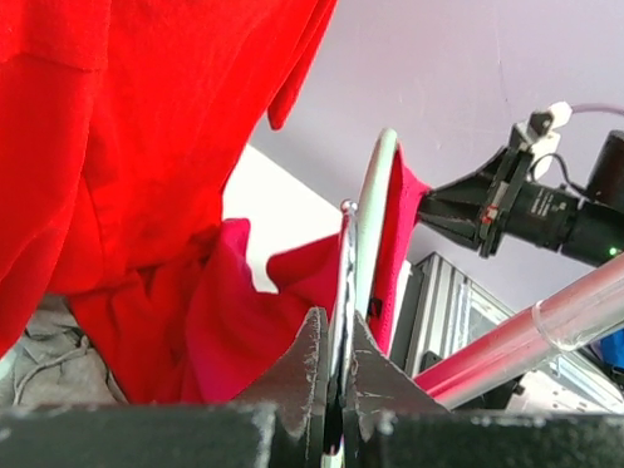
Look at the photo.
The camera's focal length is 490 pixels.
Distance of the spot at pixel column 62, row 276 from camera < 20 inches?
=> yes
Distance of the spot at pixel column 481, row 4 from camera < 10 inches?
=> no
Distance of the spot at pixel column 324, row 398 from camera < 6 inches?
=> yes
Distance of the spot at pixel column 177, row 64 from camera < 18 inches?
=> yes
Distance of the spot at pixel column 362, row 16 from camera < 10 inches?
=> no
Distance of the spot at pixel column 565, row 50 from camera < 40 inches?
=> yes
